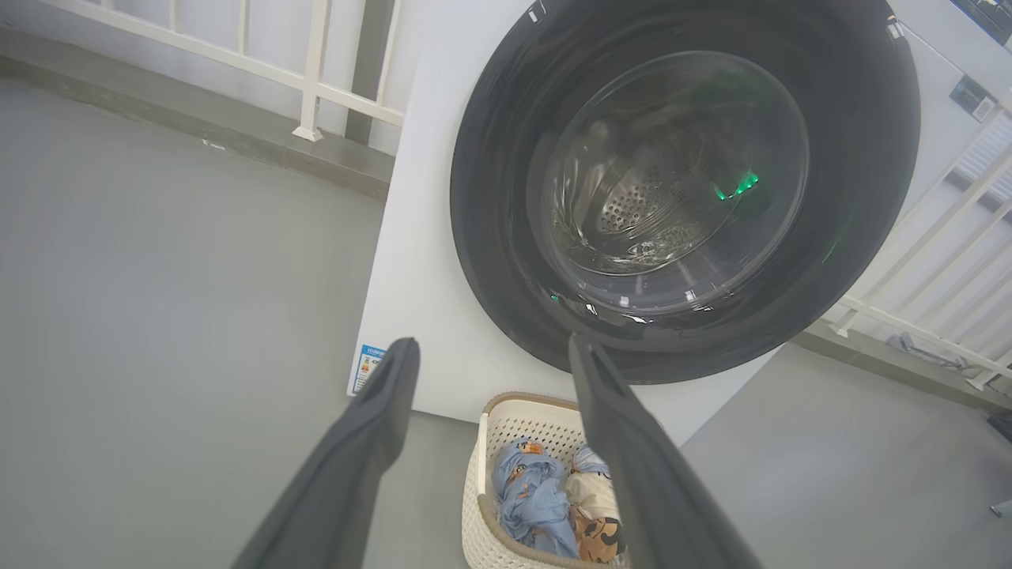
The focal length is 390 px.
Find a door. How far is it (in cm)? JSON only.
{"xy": [490, 261], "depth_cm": 43.1}
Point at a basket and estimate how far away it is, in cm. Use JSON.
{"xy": [506, 411], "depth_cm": 56.6}
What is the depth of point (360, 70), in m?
1.072
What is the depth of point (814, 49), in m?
0.336
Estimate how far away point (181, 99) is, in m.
1.065
